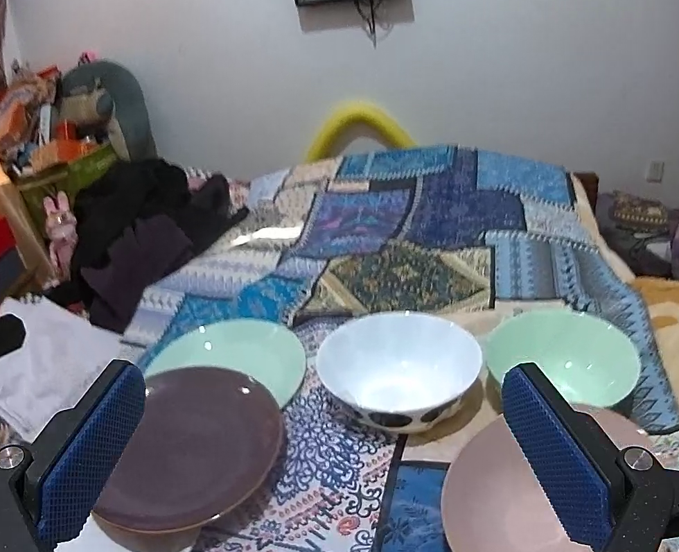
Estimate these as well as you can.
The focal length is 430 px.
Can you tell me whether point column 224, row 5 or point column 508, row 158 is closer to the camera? Point column 508, row 158.
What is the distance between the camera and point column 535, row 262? Looks like 22.1 inches.
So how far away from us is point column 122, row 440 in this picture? About 3.7 inches.
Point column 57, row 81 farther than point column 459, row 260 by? It's 33.3 inches farther away.
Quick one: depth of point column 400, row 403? The camera is 14.8 inches from point column 400, row 403.
